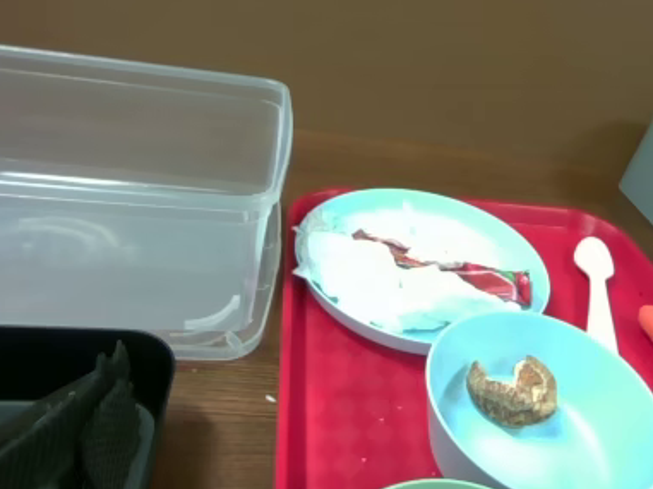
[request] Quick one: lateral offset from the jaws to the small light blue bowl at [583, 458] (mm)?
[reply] Estimate: 97 millimeters to the right.
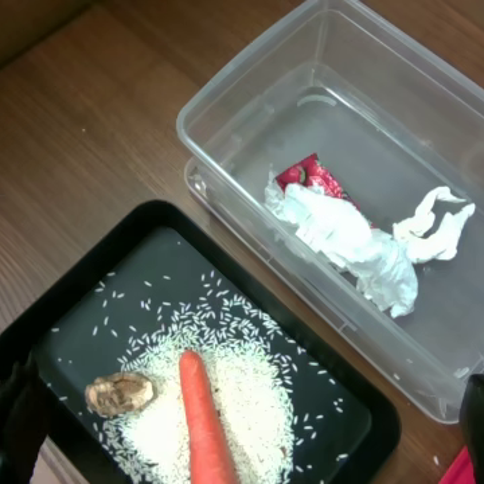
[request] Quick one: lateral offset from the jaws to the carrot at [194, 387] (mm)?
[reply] Estimate: 45 millimeters to the left.
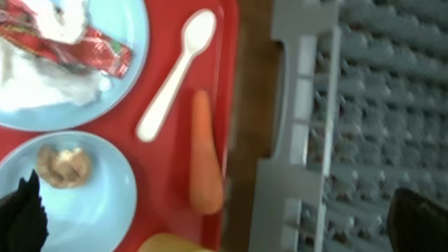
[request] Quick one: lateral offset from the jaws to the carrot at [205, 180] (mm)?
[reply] Estimate: 12 millimeters to the left.
